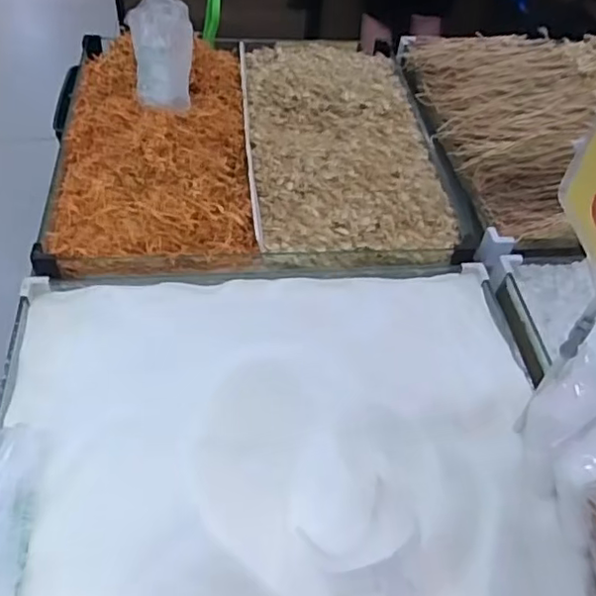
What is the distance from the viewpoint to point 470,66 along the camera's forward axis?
1.388 metres

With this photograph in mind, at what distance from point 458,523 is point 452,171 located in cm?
74.8

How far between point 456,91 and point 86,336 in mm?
958

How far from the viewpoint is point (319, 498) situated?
0.709 m

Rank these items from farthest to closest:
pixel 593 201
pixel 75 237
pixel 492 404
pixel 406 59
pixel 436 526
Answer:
pixel 406 59 > pixel 75 237 > pixel 492 404 > pixel 436 526 > pixel 593 201

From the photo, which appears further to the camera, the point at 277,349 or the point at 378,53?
the point at 378,53

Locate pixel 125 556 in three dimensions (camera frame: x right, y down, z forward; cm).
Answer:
(-18.9, 28.4, 66.7)

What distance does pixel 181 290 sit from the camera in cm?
102.0

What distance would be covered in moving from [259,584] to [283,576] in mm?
27

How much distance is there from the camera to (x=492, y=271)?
1.091m

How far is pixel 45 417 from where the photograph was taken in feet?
2.601

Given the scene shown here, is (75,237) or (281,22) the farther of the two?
(281,22)

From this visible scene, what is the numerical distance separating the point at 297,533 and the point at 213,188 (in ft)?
2.046

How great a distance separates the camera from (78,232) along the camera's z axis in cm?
105.6

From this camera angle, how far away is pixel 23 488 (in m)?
0.723

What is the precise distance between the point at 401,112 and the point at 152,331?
76.8cm

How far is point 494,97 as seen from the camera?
4.293 feet

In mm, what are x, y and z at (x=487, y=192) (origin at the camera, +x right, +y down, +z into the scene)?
(369, -205, 1192)

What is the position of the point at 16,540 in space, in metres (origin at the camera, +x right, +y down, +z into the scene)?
(-0.322, 0.276, 0.694)

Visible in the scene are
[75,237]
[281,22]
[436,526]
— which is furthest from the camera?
[281,22]

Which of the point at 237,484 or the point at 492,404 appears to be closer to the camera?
the point at 237,484

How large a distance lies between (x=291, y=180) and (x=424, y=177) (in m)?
0.264

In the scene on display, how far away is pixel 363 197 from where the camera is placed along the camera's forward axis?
113.4cm
